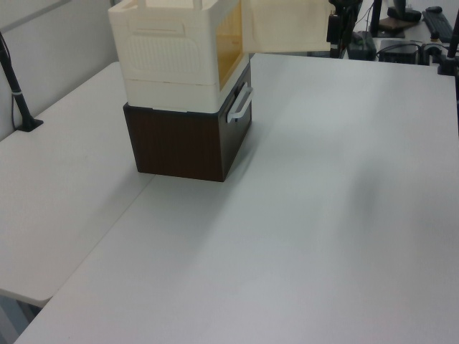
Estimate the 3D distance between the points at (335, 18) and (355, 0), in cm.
5.9
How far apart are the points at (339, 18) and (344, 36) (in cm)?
14.1
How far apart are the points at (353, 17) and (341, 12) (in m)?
0.062
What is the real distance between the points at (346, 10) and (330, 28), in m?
0.057
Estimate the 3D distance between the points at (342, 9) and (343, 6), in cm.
0.8
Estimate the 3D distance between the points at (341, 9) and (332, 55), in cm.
10.3
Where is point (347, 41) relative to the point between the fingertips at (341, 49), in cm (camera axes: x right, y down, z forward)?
2.2, -2.8, 2.5
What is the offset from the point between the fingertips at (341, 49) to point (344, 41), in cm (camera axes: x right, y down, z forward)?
1.7, -2.8, 3.0
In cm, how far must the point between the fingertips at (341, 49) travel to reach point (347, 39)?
4.5
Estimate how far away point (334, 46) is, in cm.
100.6
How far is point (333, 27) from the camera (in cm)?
96.4
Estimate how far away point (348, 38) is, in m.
1.079
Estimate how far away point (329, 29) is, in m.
0.971
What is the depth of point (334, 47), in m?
1.007
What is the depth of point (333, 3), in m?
0.972
